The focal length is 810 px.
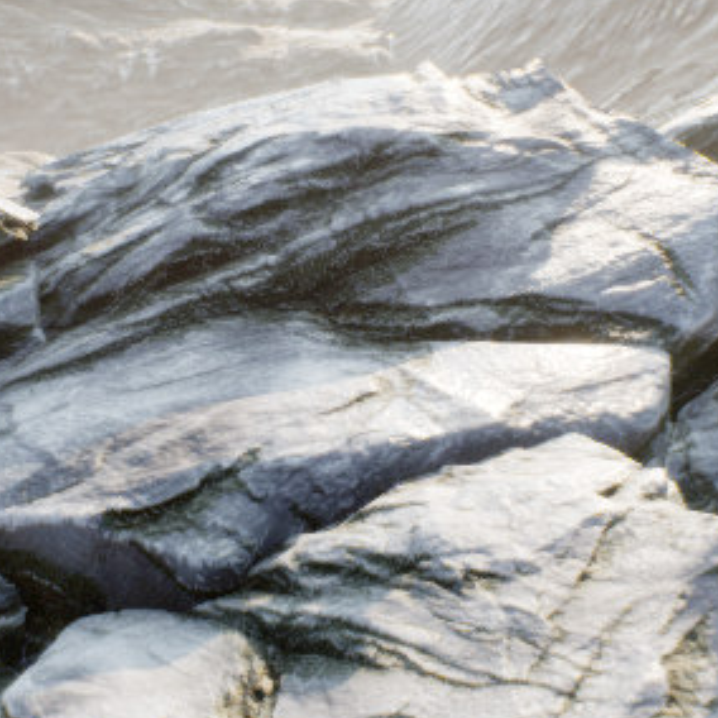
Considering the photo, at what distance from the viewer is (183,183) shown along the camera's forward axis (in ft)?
52.5

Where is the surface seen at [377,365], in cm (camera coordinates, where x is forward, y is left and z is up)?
(1182, -23, -2)

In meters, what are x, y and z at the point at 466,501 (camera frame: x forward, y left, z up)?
(8.28, -1.00, -1.33)

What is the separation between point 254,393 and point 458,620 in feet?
16.3

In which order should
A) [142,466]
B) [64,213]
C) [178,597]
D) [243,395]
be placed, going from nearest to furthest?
1. [178,597]
2. [142,466]
3. [243,395]
4. [64,213]

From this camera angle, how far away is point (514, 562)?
283 inches

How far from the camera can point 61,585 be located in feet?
31.4

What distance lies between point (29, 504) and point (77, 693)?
2797 mm

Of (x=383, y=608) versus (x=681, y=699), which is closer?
(x=681, y=699)

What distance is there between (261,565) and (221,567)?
43 centimetres

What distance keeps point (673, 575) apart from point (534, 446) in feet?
10.4

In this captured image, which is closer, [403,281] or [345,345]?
[345,345]

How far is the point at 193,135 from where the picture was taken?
1894cm

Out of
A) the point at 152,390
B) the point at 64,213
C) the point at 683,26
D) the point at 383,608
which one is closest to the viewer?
the point at 383,608

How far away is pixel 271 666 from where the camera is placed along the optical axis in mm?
7669

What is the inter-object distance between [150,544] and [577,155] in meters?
11.1

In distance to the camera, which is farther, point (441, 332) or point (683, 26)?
point (683, 26)

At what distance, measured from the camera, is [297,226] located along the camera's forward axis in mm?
14548

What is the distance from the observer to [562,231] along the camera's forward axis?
13985mm

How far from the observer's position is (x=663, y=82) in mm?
67771

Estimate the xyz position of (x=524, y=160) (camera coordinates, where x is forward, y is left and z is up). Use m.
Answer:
(15.56, -3.14, 3.90)

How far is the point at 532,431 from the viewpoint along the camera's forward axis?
975 cm

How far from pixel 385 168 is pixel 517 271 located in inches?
144
